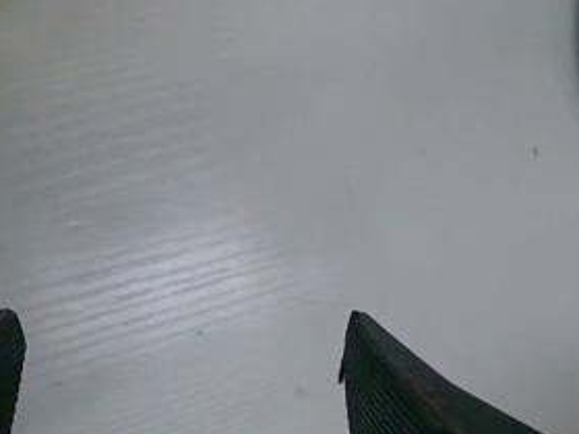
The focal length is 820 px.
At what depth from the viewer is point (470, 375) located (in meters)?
0.370

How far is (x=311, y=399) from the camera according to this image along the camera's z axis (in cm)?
31.3

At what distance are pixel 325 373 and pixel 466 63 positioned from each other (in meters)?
0.133

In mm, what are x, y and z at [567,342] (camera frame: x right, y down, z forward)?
(136, 62, 412)

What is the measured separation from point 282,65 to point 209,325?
0.091m

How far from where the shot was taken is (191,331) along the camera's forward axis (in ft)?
0.892

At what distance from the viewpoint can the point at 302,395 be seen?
310 mm

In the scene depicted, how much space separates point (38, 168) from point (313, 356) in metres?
0.132

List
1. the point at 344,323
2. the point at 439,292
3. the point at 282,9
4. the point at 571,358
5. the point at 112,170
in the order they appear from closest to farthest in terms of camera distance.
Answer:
1. the point at 112,170
2. the point at 282,9
3. the point at 344,323
4. the point at 439,292
5. the point at 571,358

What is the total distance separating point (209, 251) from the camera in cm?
27.0

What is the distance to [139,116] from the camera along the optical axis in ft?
0.800

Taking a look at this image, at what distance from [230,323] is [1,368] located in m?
0.154

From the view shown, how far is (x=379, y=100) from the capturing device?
30.2cm

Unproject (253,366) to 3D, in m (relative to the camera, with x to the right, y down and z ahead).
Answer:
(-0.013, 0.054, 0.292)

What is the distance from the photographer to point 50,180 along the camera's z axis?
0.756 ft

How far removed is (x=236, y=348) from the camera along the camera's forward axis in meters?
0.285

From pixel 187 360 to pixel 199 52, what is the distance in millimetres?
102

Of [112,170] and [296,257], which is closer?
[112,170]

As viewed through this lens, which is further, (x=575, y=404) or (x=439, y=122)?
(x=575, y=404)

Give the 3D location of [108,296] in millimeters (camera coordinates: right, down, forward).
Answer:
(-57, 25, 250)

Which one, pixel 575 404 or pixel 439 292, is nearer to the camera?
pixel 439 292

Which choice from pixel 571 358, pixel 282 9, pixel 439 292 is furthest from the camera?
pixel 571 358

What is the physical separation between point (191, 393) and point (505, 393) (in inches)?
6.93
